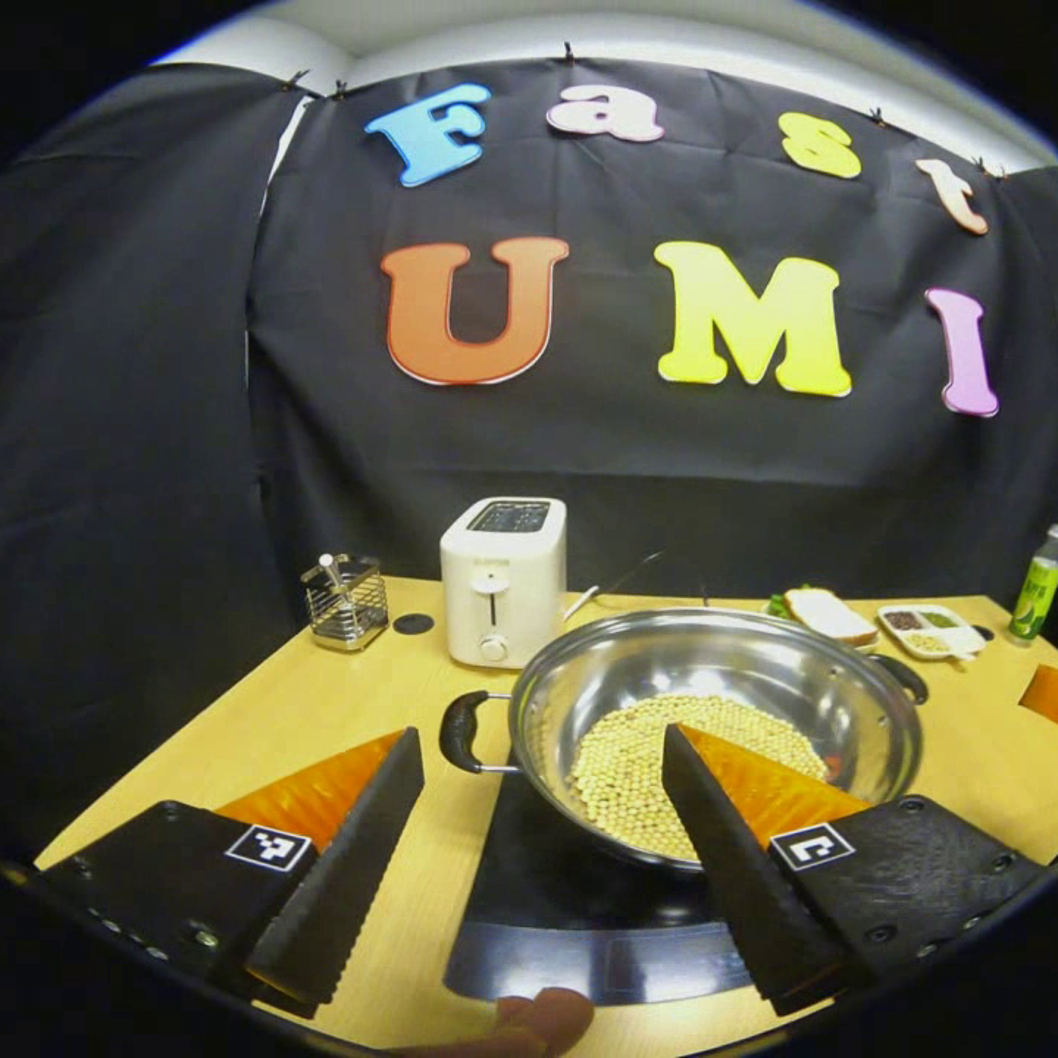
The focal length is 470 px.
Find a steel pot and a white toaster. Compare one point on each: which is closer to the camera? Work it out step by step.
Steel pot: at (742, 656), depth ≈ 35.8 cm
White toaster: at (501, 545), depth ≈ 45.5 cm
Depths: 35.8 < 45.5
Answer: steel pot
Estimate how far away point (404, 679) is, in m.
0.462
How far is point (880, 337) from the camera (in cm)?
67.4
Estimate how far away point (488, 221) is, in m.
0.670
